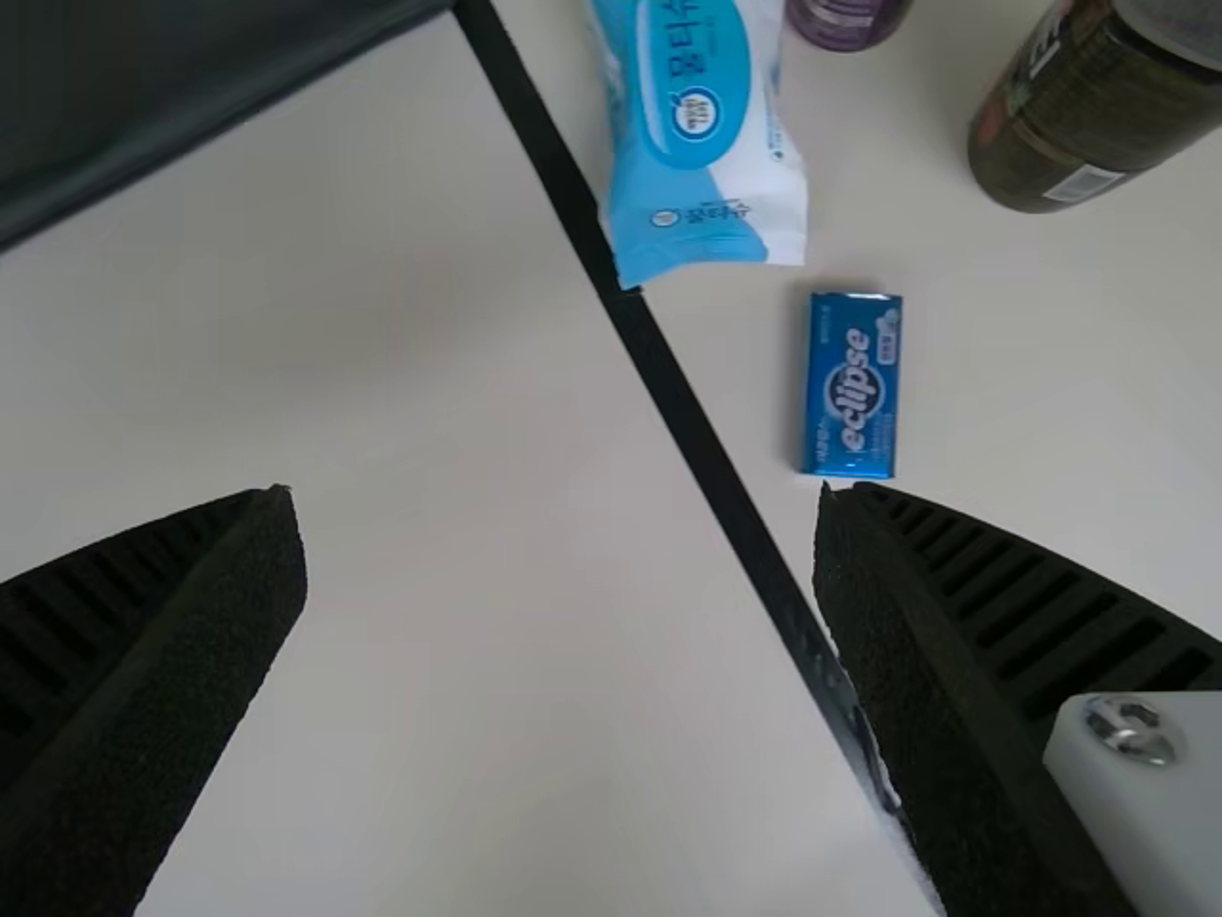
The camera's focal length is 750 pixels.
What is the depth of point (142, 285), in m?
0.363
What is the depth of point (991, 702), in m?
0.070
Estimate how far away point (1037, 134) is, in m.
0.283
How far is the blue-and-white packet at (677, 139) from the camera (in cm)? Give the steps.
Real size ≈ 6.9 cm
Edge pixels: (615, 143), (785, 134)
Apparent size = √((785 - 615)² + (143 - 134)²) = 170 px
Distance = focal length × real size / apparent size = 750 × 6.9 / 170 = 30.4 cm
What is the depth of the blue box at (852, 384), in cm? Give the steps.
Real size ≈ 3.7 cm
Edge pixels: (808, 383), (898, 387)
Apparent size = √((898 - 808)² + (387 - 383)²) = 90 px
Distance = focal length × real size / apparent size = 750 × 3.7 / 90 = 30.8 cm
